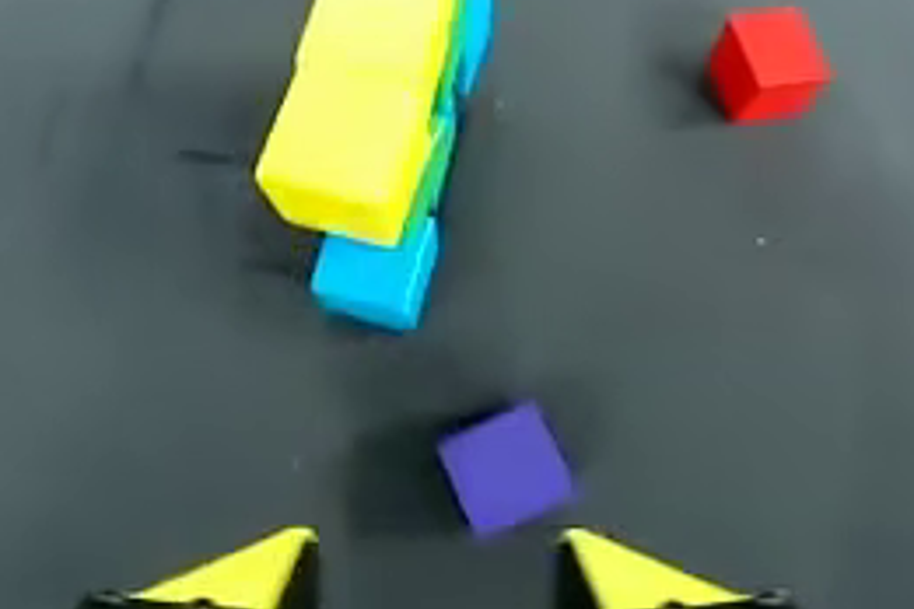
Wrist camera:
1. Compared with the purple cube at (x=509, y=474), which side is the red cube at (x=765, y=71) on in the image, left or right?
Right.
2. Is the yellow cube at (x=351, y=138) sitting left or right of the purple cube at (x=509, y=474) in the photo?
Left.
3. Compared with 80 millimetres, is the purple cube at (x=509, y=474) narrower?
Yes.
4. In this photo, which way must the red cube at (x=765, y=71) travel vertically to reach the purple cube at (x=509, y=474): up or down?
Down.
5. Starting from the yellow cube at (x=351, y=138), which way in the image do you go to reach the purple cube at (x=509, y=474): up or down?
Down.
